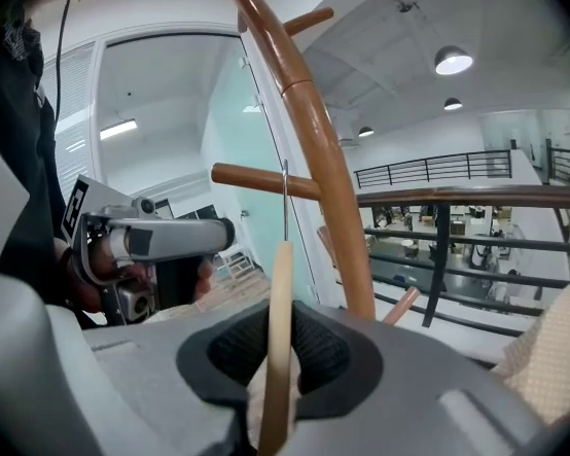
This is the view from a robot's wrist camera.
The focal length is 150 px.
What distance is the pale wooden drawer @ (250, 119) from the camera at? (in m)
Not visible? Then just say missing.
missing

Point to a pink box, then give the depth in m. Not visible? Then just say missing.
missing

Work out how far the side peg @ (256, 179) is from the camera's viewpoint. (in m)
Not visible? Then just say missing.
About 0.1 m.

